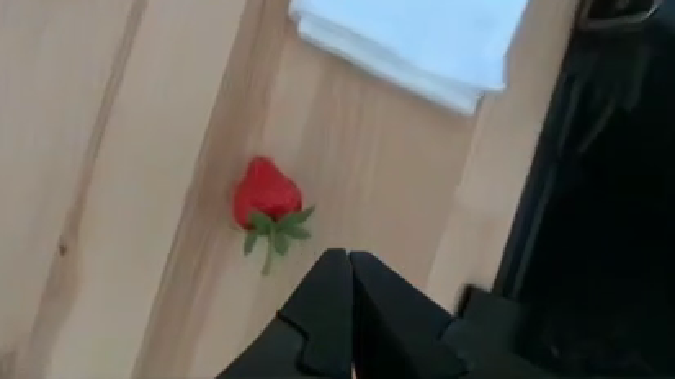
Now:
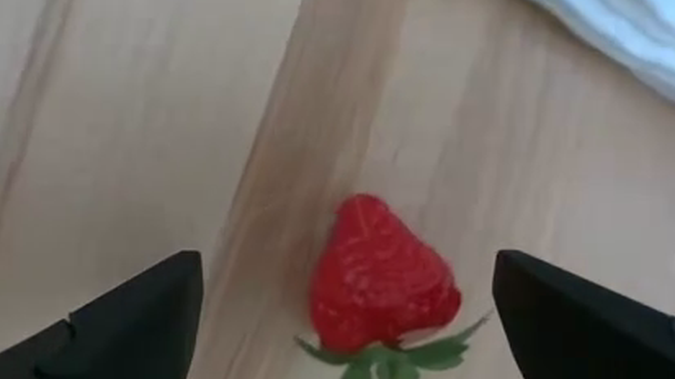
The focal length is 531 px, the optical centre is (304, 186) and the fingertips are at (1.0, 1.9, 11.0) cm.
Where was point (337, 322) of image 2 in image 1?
[246, 211]
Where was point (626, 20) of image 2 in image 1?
[394, 65]
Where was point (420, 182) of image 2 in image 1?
[294, 149]
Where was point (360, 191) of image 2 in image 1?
[261, 156]
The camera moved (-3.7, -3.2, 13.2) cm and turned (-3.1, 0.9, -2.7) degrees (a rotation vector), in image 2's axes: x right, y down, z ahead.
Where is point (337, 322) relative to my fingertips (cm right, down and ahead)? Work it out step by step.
In image 1: (246, 211)
Lens distortion: small
With the camera's turn undone = (246, 211) rotated by (3.1, -0.9, 2.7) degrees = (237, 179)
Disparity in y = 179 - 322 = -143 px
Pixels from centre = 179 - 186 = -7 px
Depth = (focal length * move down - pixels from centre * move ahead) / disparity = (531 * (-3.2) - (-7) * 13.2) / (-143) = (-1699.2 - (-92.4)) / (-143) = -1606.8 / (-143) = 11.2 cm
Right of the camera = (x - centre x) * depth / focal length = (337 - 304) * 11.2 / 531 = 0.7 cm
Down from the camera = (y - centre y) * depth / focal length = (322 - 186) * 11.2 / 531 = 2.9 cm
Offset = (right, down, depth) - fingertips = (0.7, 2.9, 11.2) - (1.0, 1.9, 11.0) = (-0.3, 1.0, 0.2) cm
Between the fingers? maybe
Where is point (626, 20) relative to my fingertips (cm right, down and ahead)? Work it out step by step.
In image 1: (394, 65)
Lens distortion: small
With the camera's turn undone = (394, 65) rotated by (3.1, -0.9, 2.7) degrees = (393, 39)
Disparity in x = 393 - 626 = -233 px
Pixels from centre = 393 - 304 = 89 px
Depth = (focal length * move right - pixels from centre * move ahead) / disparity = (531 * (-3.7) - 89 * 13.2) / (-233) = (-1964.7 - 1174.8) / (-233) = -3139.5 / (-233) = 13.5 cm
Right of the camera = (x - centre x) * depth / focal length = (626 - 304) * 13.5 / 531 = 8.2 cm
Down from the camera = (y - centre y) * depth / focal length = (20 - 186) * 13.5 / 531 = -4.2 cm
Offset = (right, down, depth) - fingertips = (8.2, -4.2, 13.5) - (1.0, 1.9, 11.0) = (7.2, -6.1, 2.5) cm
Between the fingers? no
